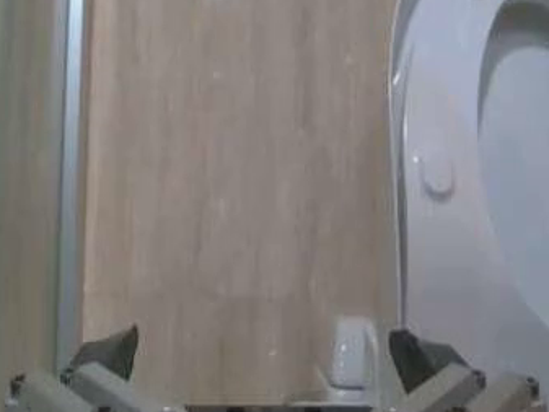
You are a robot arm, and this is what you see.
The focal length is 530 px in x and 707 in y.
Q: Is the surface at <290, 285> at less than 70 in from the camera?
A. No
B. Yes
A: B.
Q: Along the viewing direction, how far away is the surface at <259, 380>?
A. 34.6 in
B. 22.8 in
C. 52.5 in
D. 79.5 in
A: A.
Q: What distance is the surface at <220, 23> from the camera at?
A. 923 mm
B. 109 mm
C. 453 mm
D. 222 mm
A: A.
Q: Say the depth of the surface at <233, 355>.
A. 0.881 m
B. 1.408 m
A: A.
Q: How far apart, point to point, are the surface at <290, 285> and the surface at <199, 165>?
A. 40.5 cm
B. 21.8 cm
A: B.
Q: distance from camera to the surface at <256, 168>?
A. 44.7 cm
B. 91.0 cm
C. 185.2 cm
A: B.
